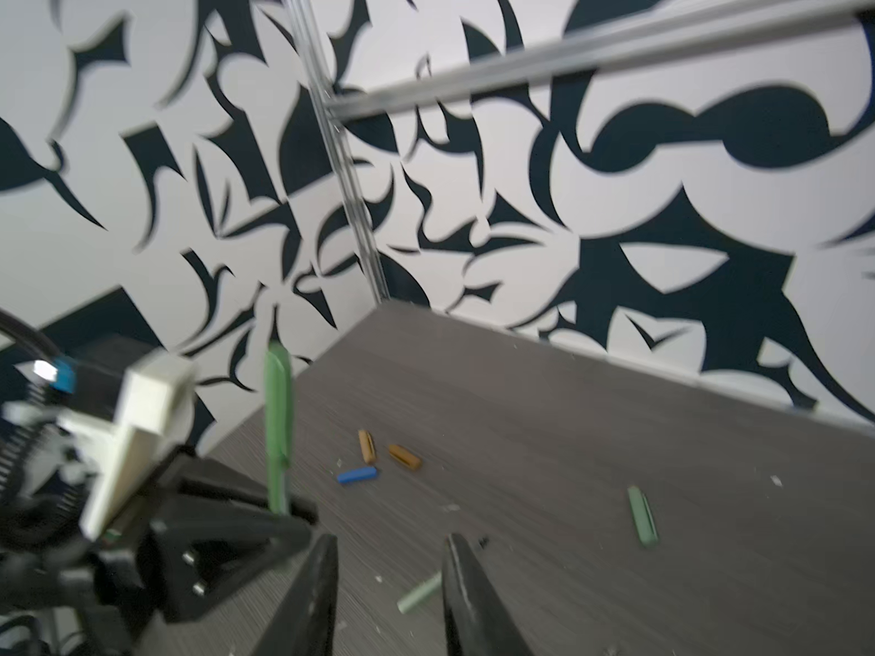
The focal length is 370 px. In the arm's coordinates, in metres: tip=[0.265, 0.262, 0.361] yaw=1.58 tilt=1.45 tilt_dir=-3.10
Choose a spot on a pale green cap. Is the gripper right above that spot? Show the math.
Pale green cap: pixel (641, 516)
Going straight down, the gripper lands: below the image
Gap right in the image ≈ 0.191 m
Gap up in the image ≈ 0.182 m
Image right, in the arm's axes = (cos(yaw), sin(yaw)) = (cos(1.58), sin(1.58)) = (-0.009, 1.000)
Image up, in the arm's axes = (-sin(yaw), cos(yaw)) = (-1.000, -0.009)
Move = gap right × image right + gap up × image up = 0.191 × (-0.009, 1.000) + 0.182 × (-1.000, -0.009) = (-0.184, 0.189) m
Target = tip + move = (0.265, 0.262) + (-0.184, 0.189) = (0.081, 0.451) m
Length of the move = √((-0.184)² + 0.189²) = 0.264 m
Lined up (within 0.02 m)? 0.264 ≥ 0.02, so no
